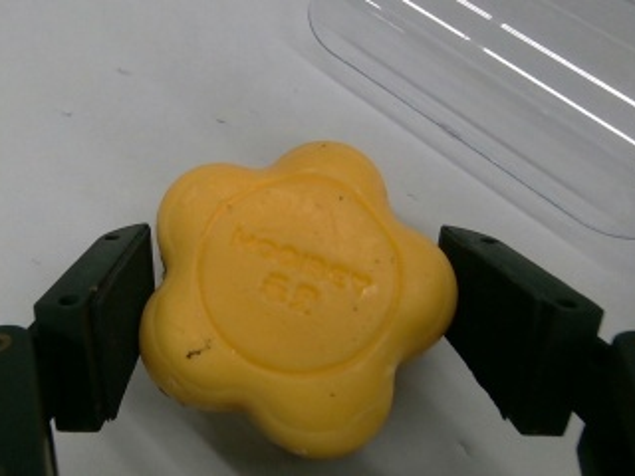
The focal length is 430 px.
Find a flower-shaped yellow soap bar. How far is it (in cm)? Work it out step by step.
Pixel: (304, 296)
Endpoints: (160, 227), (426, 346)
Size in the image = √((426 − 160)² + (346 − 227)²) = 291 px
Actual size ≈ 5.0 cm
Distance = focal length × actual size / size in the image = 430 × 5.0 / 291 = 7.4 cm
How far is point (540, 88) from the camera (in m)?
0.136
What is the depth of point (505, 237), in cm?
11.9
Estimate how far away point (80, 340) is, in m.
0.064
